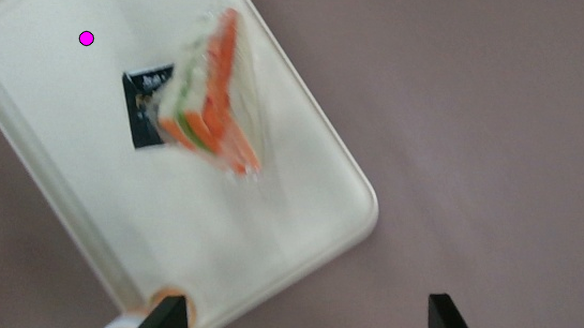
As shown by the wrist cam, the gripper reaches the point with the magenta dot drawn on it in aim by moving up.
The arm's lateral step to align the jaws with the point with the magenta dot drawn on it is 24 cm to the left.
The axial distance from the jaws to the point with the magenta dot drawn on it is 26 cm.
